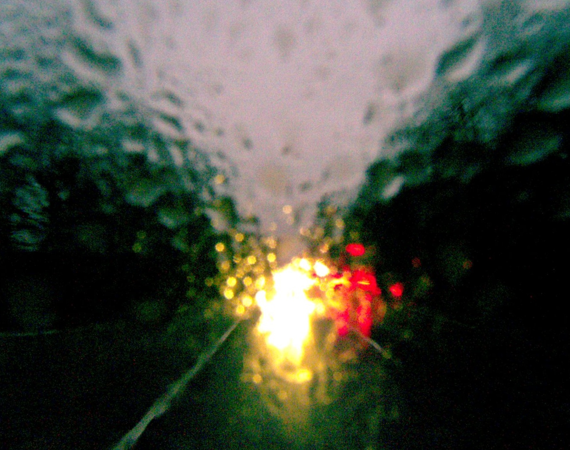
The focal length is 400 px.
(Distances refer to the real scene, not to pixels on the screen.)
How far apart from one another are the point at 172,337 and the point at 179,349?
2088mm

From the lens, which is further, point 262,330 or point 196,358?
point 262,330

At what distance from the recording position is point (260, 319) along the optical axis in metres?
14.4

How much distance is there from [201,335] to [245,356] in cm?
379

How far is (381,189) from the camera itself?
5602cm

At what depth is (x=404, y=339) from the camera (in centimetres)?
917

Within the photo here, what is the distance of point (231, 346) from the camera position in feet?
29.5

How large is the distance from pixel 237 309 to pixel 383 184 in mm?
35315

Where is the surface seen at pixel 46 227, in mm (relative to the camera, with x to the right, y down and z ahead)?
(-12761, 150, 21586)

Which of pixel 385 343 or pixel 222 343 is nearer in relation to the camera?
pixel 385 343

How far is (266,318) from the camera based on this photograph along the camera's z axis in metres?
14.7

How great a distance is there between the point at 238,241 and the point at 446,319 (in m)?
65.3

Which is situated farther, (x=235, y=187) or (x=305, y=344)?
(x=235, y=187)

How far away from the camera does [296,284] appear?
107 feet

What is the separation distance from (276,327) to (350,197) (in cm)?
7087

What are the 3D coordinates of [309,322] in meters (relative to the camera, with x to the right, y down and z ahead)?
(0.79, 3.16, 12.67)

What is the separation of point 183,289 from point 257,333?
23212mm

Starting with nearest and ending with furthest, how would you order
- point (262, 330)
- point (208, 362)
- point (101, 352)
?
point (208, 362) < point (101, 352) < point (262, 330)

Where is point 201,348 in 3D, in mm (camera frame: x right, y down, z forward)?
(-1928, 2850, 9035)

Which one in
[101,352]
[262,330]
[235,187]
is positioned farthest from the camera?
[235,187]

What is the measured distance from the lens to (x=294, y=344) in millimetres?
8937

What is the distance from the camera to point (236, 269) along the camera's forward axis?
75.9 metres

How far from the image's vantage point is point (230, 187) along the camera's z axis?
2113 inches
